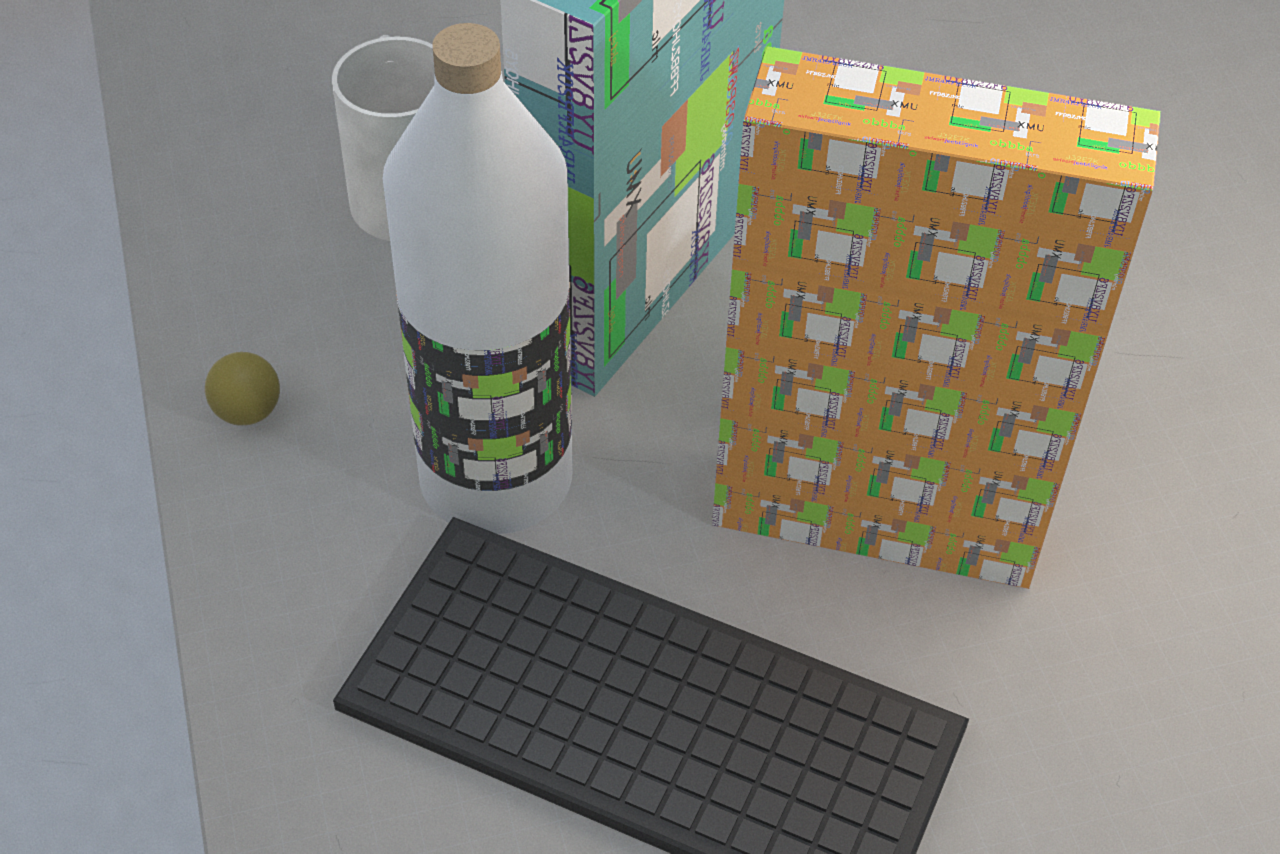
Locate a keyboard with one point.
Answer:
(646, 710)

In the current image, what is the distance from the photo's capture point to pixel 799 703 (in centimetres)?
97.3

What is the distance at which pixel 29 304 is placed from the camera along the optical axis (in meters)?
2.339

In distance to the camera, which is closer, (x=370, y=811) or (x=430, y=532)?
(x=370, y=811)

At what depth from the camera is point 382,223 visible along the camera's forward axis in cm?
119.1

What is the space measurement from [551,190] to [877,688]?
0.311 meters

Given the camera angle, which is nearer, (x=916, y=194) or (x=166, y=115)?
(x=916, y=194)

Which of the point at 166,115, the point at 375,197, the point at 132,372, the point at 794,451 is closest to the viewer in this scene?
the point at 794,451

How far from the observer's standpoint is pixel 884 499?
3.312ft

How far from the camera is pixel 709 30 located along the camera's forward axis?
1031 mm

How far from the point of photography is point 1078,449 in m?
1.103

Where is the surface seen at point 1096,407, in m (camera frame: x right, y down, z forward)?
(0.271, -0.012, 1.124)

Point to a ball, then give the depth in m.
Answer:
(242, 388), 1.073 m

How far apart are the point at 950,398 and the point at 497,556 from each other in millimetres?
262

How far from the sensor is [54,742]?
1953mm

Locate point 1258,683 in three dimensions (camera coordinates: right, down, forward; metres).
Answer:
(0.328, 0.136, 1.005)

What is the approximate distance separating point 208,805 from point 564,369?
28.6 centimetres

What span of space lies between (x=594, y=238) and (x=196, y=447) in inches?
10.57

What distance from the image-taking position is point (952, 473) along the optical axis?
0.980 m
